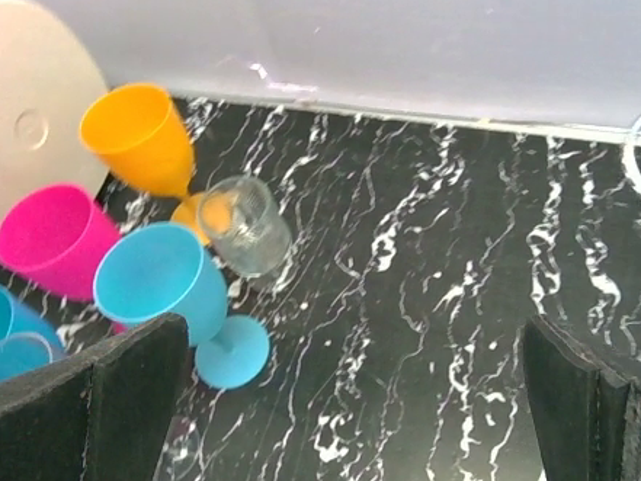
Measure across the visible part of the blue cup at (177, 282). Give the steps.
Real span ≈ 9.5 cm
Edge pixels: (102, 260), (227, 297)
Span in the image = √((227 − 102)² + (297 − 260)²) = 130 px
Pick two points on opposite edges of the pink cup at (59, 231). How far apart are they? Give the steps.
Real span ≈ 8.5 cm
Edge pixels: (37, 282), (79, 188)
Span in the image = √((79 − 37)² + (282 − 188)²) = 103 px
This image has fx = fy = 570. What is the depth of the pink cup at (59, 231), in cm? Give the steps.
Distance = focal length × real span / span in the image = 570 × 8.5 / 103 = 47.0 cm
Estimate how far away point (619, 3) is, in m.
0.526
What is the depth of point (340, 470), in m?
0.488
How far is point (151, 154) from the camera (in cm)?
50.3
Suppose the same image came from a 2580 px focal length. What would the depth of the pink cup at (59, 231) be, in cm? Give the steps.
Distance = focal length × real span / span in the image = 2580 × 8.5 / 103 = 212.9 cm
